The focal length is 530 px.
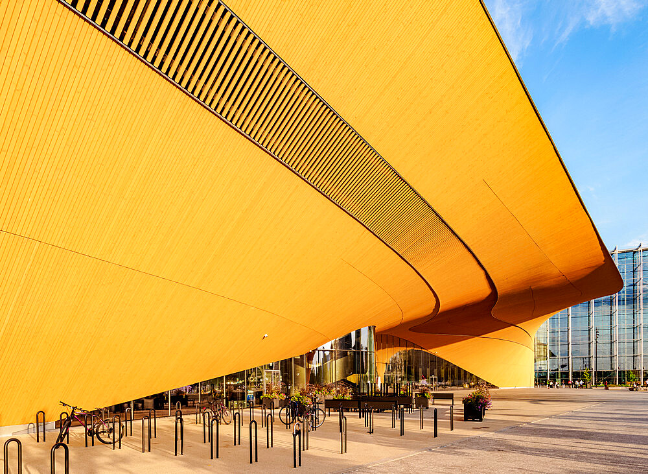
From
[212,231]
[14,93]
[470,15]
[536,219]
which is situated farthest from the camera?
[536,219]

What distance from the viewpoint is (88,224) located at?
955 cm

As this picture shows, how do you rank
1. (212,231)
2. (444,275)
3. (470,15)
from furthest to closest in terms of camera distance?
(444,275), (212,231), (470,15)

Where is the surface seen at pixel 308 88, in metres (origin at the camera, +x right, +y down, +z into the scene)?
(-0.28, -2.73, 9.75)

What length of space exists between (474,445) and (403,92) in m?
7.52

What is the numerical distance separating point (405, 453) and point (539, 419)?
32.3ft

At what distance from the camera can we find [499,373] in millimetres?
50969

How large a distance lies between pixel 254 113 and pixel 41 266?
15.6 ft

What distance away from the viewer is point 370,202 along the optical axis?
1426 centimetres

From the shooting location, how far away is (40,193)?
8.56 meters

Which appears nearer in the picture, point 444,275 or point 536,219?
point 536,219

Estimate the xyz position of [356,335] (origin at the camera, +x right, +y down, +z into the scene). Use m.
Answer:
(1.79, 5.48, 29.47)

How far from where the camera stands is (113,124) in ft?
27.5

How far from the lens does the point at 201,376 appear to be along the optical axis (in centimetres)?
1639

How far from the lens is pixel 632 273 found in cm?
6862

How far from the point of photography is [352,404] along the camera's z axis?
20797mm

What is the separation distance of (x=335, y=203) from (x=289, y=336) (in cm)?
723

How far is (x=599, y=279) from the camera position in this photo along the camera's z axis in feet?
91.9

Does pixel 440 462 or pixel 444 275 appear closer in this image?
pixel 440 462

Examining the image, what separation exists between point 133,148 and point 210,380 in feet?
43.9

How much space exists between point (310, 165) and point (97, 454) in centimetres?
719

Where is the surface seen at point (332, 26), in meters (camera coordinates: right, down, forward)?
(0.13, -3.42, 8.63)

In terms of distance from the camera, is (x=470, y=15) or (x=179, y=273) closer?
(x=470, y=15)
